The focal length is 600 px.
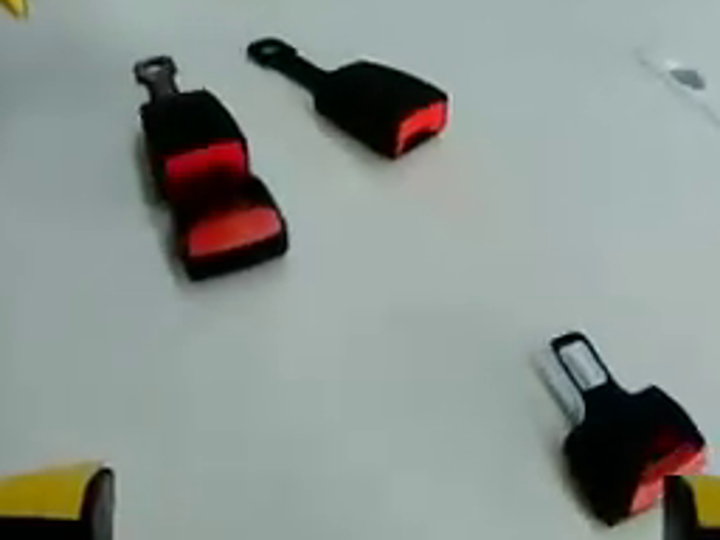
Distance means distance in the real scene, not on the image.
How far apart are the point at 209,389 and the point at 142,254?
0.09m

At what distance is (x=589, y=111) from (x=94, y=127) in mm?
346

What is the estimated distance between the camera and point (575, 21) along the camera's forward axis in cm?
51.4

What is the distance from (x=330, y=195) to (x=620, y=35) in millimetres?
375

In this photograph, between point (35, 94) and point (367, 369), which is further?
point (35, 94)

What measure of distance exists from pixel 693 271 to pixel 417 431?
197 mm

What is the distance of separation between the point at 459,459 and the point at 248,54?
314 mm

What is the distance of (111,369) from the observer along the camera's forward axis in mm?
241

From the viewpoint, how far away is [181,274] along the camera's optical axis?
0.28 meters

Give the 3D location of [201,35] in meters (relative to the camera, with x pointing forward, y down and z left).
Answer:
(0.424, -0.180, 0.124)

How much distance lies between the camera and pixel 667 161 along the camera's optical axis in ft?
1.24

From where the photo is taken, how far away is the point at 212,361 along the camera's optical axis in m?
0.25

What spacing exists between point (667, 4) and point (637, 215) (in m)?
0.43

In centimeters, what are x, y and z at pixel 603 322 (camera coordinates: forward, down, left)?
(28.3, 2.8, -12.3)

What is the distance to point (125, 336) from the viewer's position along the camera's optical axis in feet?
0.83

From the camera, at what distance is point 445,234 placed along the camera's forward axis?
311 millimetres

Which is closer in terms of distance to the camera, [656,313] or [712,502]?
[712,502]

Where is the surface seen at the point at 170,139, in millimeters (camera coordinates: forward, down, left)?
(292, -67, 98)

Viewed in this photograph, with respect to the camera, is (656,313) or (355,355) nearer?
(355,355)

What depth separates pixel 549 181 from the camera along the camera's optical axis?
1.145ft

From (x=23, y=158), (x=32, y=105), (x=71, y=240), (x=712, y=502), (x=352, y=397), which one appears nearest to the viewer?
(x=712, y=502)

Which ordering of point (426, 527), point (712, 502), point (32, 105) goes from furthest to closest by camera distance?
1. point (32, 105)
2. point (426, 527)
3. point (712, 502)

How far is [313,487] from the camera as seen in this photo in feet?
0.72
